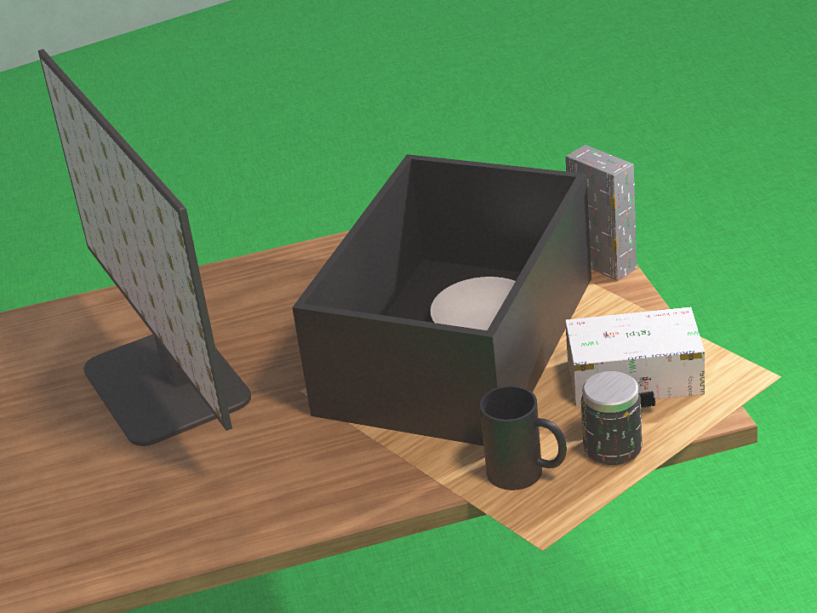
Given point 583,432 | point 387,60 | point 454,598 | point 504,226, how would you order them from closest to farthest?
point 583,432 < point 504,226 < point 454,598 < point 387,60

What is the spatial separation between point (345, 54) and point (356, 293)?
8.271 ft

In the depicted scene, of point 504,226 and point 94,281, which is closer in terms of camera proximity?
point 504,226

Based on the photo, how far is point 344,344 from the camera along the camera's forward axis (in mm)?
2027

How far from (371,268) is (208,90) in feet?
7.876

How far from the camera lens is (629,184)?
7.326ft

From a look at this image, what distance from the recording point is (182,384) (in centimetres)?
218.7

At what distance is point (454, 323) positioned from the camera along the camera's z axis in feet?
7.351

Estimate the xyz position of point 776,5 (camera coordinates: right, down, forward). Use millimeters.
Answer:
(1016, -830, 4573)

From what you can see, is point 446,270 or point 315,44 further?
point 315,44

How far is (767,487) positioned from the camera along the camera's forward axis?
2.975 m

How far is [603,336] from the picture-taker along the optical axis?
2.083 m

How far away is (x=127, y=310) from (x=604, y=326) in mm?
703

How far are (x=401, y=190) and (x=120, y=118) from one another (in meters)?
2.299

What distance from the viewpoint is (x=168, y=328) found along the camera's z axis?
2050 mm

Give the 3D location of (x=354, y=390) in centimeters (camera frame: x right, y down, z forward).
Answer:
(-6.7, 10.4, 206.5)

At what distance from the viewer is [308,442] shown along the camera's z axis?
81.84 inches
